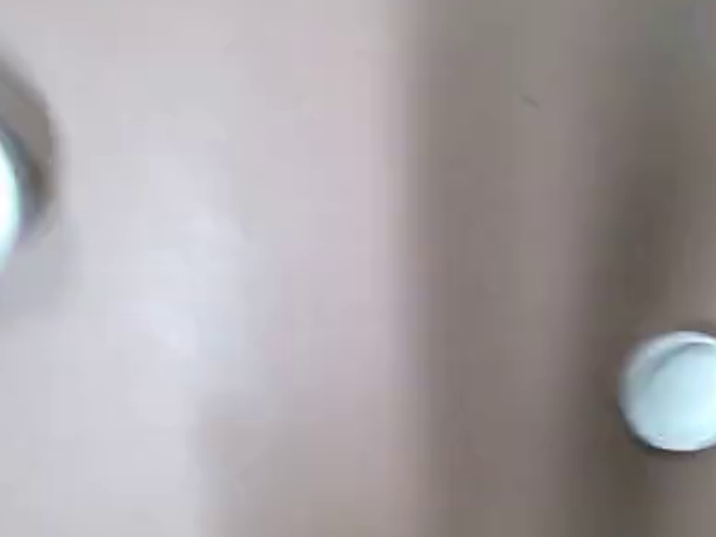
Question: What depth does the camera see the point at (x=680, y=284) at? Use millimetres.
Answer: About 461 millimetres.

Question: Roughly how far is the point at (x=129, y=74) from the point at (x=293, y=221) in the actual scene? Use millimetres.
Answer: Straight line: 124 millimetres.

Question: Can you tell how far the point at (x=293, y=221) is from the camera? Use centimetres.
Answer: I'd say 46.1 centimetres.

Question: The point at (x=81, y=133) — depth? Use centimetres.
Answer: 45.4 centimetres from the camera.

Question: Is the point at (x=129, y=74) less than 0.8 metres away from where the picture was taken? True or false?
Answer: true

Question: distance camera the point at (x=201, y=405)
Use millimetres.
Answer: Depth: 490 millimetres.

